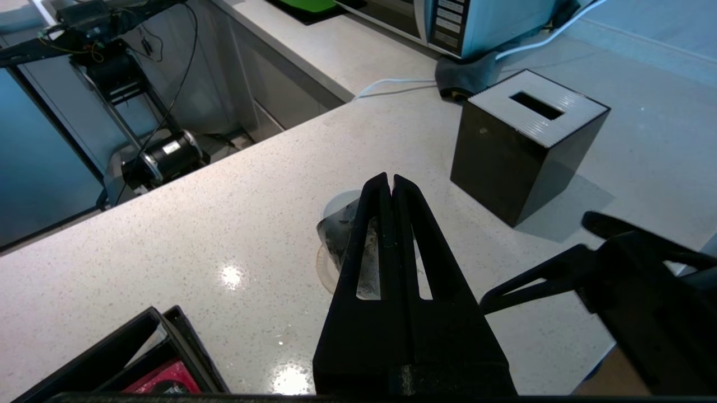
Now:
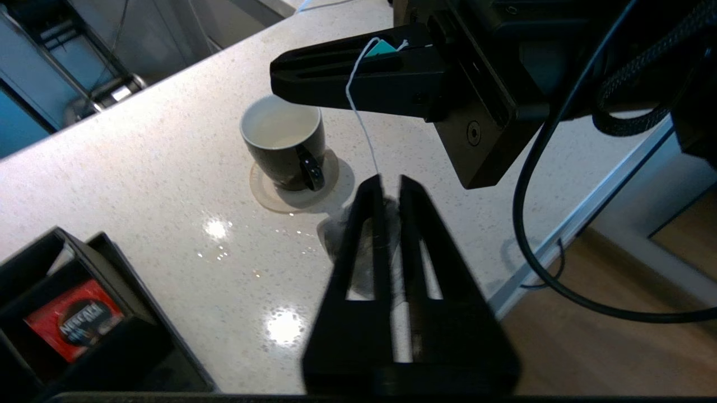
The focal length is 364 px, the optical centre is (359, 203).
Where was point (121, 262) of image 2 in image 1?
[193, 338]
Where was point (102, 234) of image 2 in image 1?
[177, 307]
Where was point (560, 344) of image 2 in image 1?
out of view
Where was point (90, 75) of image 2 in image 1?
[143, 126]
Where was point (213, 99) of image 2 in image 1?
[280, 178]
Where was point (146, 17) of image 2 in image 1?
[199, 77]
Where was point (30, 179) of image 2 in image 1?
[108, 243]
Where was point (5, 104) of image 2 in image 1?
[62, 147]
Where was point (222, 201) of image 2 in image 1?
[289, 282]
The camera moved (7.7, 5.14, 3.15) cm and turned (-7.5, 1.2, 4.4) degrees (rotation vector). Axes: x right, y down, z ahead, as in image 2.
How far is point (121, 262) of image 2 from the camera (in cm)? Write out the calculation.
Same point in image 1: (193, 338)
Lens distortion: small
Without the rotation = (193, 338) rotated by (7.5, -1.2, -4.4) degrees = (199, 299)
Shift in x = 199 - 121 = 78 px
Pixels from centre = 199 - 359 = -160 px
Depth = (focal length * move right - pixels from centre * move ahead) / shift = (364 * 7.7 - (-160) * 3.15) / 78 = (2802.8 - (-504)) / 78 = 3306.8 / 78 = 42.4 cm
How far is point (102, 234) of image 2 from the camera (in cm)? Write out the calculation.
Same point in image 1: (177, 307)
Lens distortion: small
Without the rotation = (177, 307) rotated by (7.5, -1.2, -4.4) degrees = (180, 271)
Shift in x = 180 - 102 = 78 px
Pixels from centre = 180 - 359 = -179 px
Depth = (focal length * move right - pixels from centre * move ahead) / shift = (364 * 7.7 - (-179) * 3.15) / 78 = (2802.8 - (-563.85)) / 78 = 3366.65 / 78 = 43.2 cm
